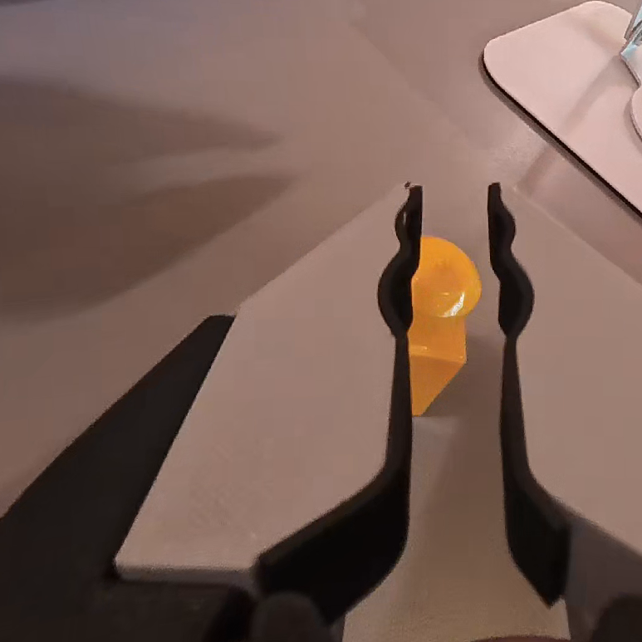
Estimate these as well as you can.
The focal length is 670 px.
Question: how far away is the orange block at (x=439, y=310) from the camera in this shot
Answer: 17.1 centimeters

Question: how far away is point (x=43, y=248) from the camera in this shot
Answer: 22.0 centimeters

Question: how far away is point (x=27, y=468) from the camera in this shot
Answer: 18.8 centimeters

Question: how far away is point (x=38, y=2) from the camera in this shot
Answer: 27.3 centimeters

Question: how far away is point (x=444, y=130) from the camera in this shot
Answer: 29.4 centimeters

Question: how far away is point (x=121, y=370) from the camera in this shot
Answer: 20.6 centimeters

